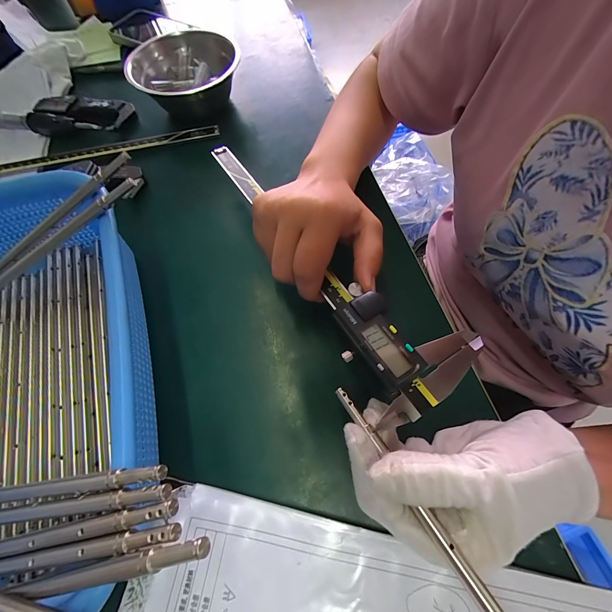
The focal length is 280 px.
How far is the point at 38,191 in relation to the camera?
0.218 meters

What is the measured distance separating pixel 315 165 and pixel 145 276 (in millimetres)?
182

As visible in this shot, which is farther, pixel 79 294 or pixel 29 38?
pixel 29 38

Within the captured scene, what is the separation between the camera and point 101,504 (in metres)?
0.126

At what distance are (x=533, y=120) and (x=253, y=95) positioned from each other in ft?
1.056

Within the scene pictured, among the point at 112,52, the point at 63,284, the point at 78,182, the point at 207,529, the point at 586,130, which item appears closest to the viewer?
the point at 586,130

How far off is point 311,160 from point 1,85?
404 mm

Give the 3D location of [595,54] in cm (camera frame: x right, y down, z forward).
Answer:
(14.5, -12.6, 14.2)

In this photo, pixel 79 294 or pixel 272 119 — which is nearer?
pixel 79 294

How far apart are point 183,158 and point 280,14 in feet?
2.508

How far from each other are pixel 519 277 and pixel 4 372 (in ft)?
1.292

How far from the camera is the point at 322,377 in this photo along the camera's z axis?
8.70 inches

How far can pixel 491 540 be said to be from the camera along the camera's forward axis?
128 millimetres

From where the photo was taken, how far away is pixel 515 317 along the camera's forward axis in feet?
0.776

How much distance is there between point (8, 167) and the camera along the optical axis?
30.6 cm

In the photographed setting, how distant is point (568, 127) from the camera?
0.154 m

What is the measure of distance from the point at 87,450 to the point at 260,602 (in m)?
0.147

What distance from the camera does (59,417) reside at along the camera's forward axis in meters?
0.201

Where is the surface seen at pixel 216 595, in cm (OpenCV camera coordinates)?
(-5.3, 17.2, 16.8)

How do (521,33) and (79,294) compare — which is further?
(79,294)

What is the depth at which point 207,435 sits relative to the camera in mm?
207

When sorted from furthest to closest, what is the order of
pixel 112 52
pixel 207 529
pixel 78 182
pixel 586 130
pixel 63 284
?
pixel 112 52 > pixel 63 284 > pixel 78 182 > pixel 207 529 > pixel 586 130

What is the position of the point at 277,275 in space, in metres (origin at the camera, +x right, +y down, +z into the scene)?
(-0.019, -0.020, 0.191)
